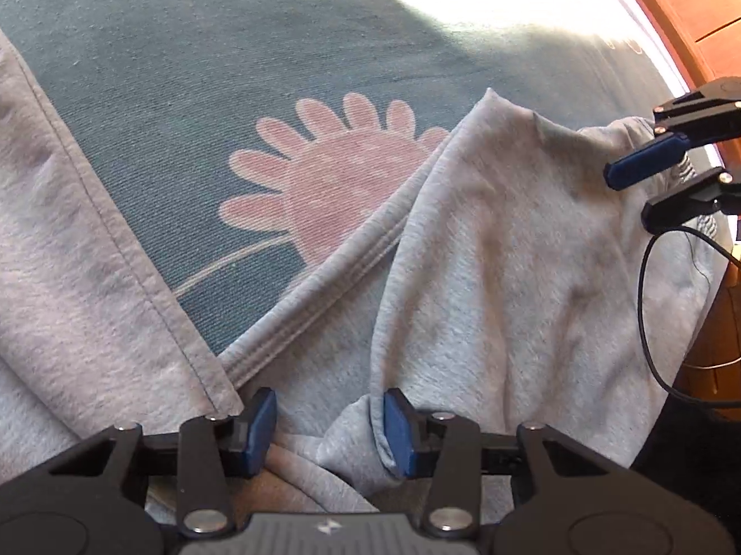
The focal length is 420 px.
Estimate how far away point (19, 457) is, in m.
0.117
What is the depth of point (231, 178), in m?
0.178
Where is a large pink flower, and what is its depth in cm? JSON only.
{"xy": [327, 181], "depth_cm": 19.6}
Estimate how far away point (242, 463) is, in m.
0.100
